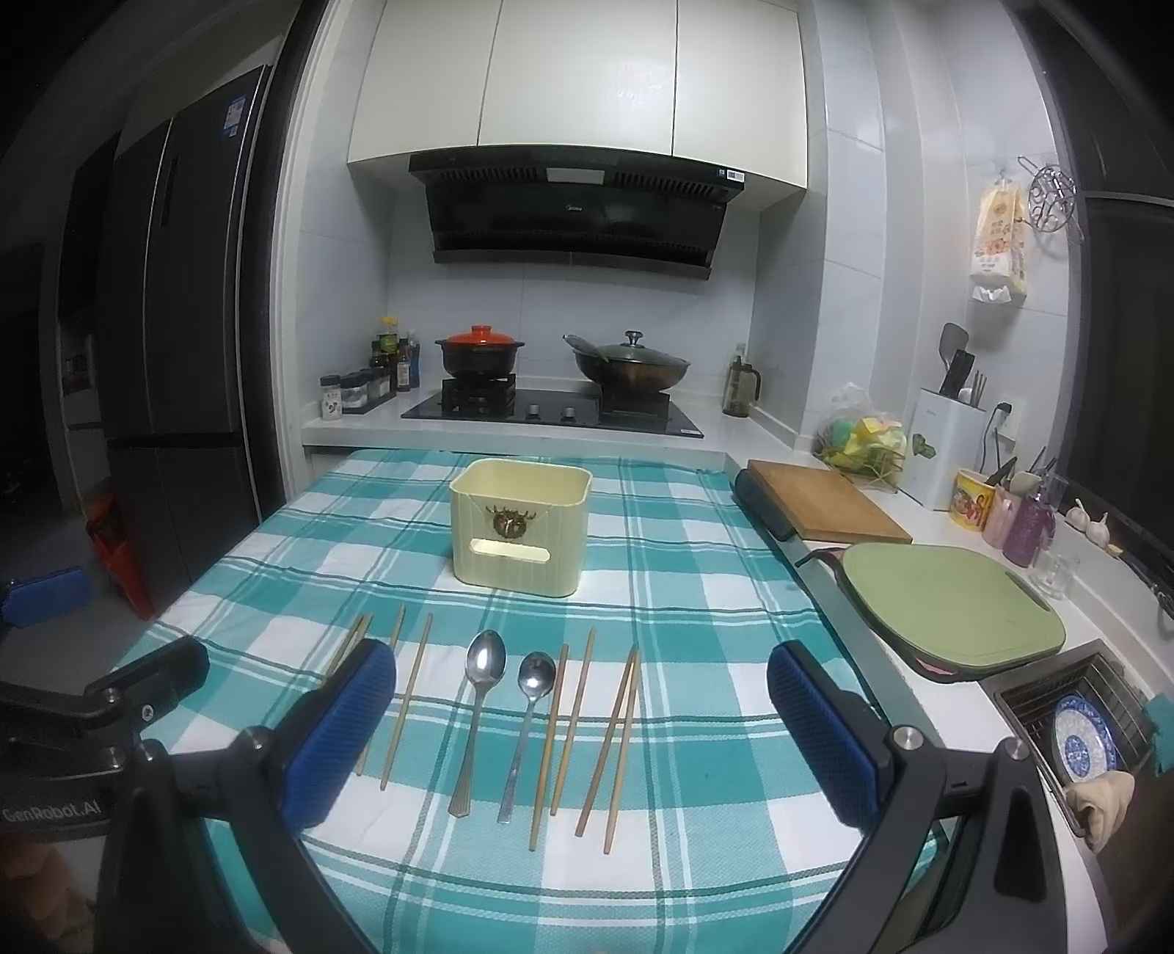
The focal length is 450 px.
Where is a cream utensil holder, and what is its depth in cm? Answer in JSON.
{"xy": [519, 514], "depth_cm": 50.3}
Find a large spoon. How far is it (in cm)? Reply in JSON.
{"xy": [486, 650], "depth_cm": 41.9}
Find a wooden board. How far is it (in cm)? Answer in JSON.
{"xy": [821, 505], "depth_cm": 67.3}
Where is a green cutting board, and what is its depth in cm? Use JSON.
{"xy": [915, 601], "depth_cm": 42.9}
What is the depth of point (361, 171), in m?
0.930
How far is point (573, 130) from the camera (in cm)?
84.2
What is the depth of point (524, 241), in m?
1.201
